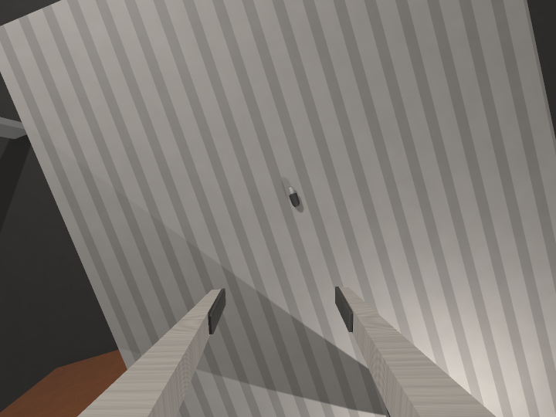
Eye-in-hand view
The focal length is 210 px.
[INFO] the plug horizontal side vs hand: Right.
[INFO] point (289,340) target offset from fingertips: Right: 2 cm, down: 28 cm, forward: 30 cm.
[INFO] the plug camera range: 41 cm.
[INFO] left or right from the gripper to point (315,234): Right.
